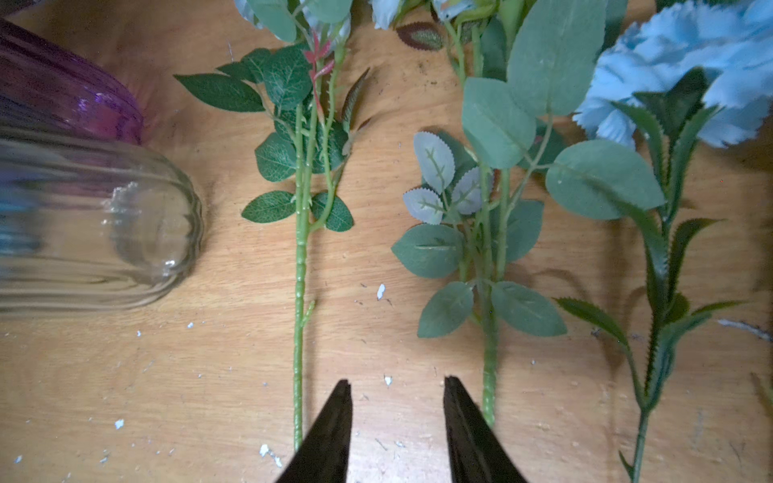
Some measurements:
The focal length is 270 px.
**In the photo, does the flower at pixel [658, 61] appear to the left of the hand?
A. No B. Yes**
A.

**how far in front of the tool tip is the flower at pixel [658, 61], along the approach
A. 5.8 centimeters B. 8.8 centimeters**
A.

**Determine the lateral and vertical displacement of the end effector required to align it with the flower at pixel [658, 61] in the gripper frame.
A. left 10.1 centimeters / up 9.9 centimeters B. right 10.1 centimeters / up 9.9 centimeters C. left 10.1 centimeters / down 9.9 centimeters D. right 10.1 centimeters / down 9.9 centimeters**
B.

